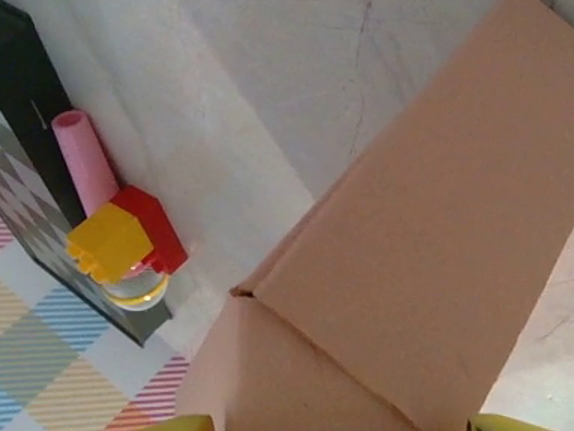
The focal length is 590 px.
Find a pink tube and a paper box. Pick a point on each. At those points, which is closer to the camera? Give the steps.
Pink tube: at (87, 164), depth: about 38.4 cm
Paper box: at (352, 356), depth: about 9.0 cm
Compare the depths: 9.0 < 38.4
Closer: paper box
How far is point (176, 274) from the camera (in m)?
0.497
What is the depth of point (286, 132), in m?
0.246
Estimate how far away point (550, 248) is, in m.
0.107
